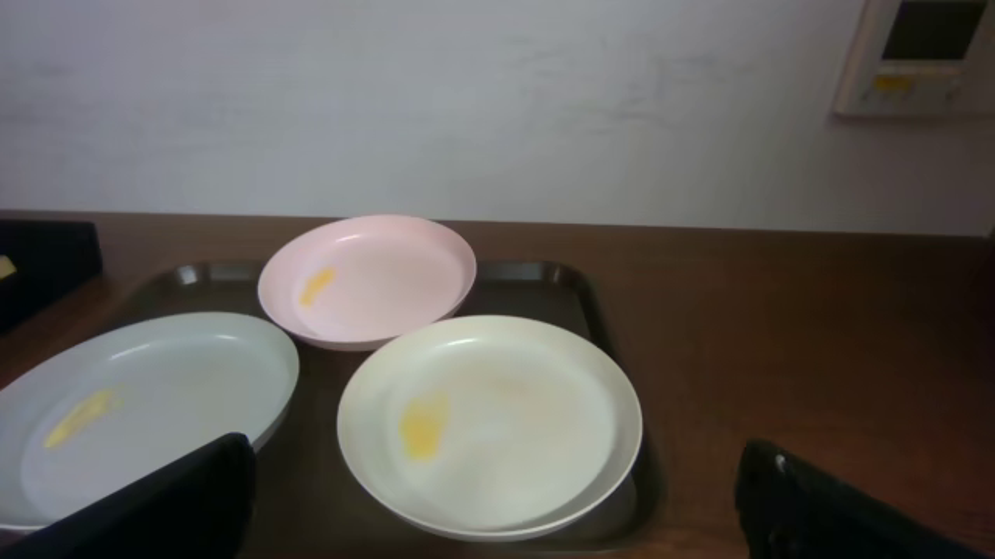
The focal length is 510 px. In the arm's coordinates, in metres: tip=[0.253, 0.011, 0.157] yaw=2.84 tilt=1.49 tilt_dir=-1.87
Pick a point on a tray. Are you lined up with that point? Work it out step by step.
Tray: pixel (319, 517)
Spot straight below the gripper: below the image
Offset right in the image ≈ -0.092 m
Offset up in the image ≈ 0.105 m
Image right, in the arm's axes = (cos(yaw), sin(yaw)) = (cos(2.84), sin(2.84)) = (-0.955, 0.297)
Image up, in the arm's axes = (-sin(yaw), cos(yaw)) = (-0.297, -0.955)
Move = offset right × image right + offset up × image up = -0.092 × (-0.955, 0.297) + 0.105 × (-0.297, -0.955) = (0.057, -0.128) m
New position = tip + move = (0.253, 0.011) + (0.057, -0.128) = (0.310, -0.117) m
Length of the move = √(0.057² + (-0.128)²) = 0.140 m
Lined up (within 0.02 m)? 0.140 ≥ 0.02, so no
